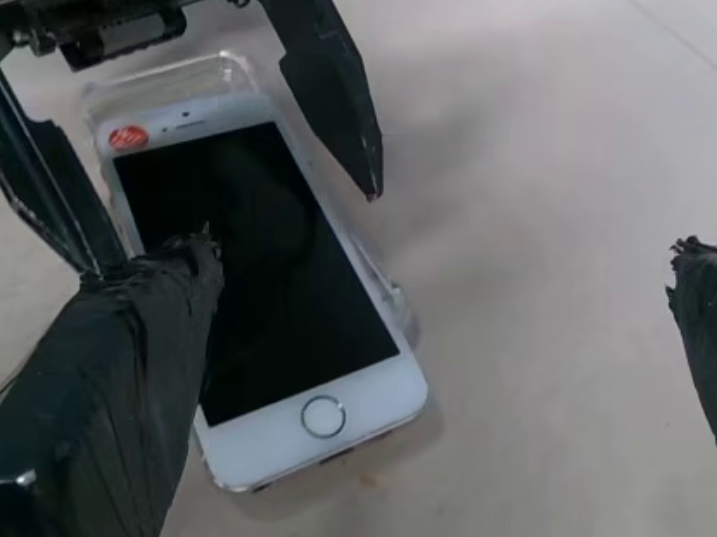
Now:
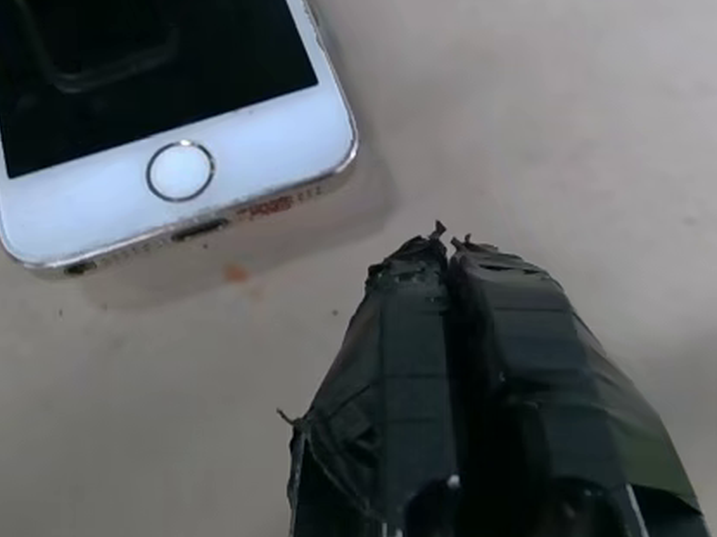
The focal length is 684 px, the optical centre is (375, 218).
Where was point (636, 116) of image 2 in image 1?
[621, 329]
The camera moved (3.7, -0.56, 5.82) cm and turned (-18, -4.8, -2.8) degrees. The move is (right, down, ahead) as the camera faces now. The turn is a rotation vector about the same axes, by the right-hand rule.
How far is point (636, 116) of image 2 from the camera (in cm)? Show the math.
Match in image 1: (621, 329)
Lens distortion: small
Without the rotation = (621, 329) rotated by (18, 4.8, 2.8) degrees = (686, 126)
Disparity in x = 686 - 636 = 50 px
Pixels from centre = 686 - 375 = 311 px
Depth = (focal length * move right - pixels from centre * move ahead) / disparity = (684 * 3.7 - 311 * 5.82) / 50 = (2530.8 - 1810.02) / 50 = 720.78 / 50 = 14.4 cm
